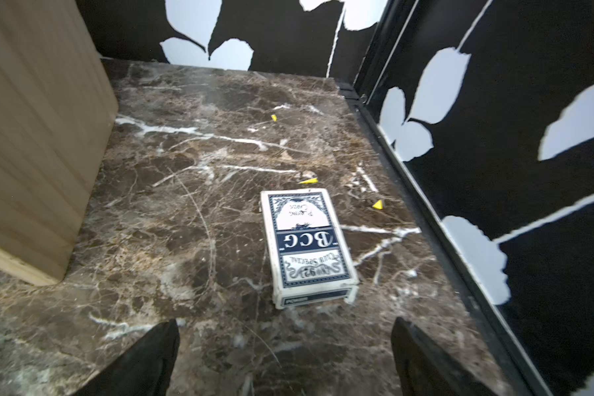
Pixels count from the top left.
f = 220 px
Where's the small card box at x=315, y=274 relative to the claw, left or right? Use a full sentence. The small card box is positioned to the gripper's right.
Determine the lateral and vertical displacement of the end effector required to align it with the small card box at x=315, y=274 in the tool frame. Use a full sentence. The in-plane displacement from the gripper axis to the small card box at x=315, y=274 amounts to 2.4 cm right and 3.3 cm down.
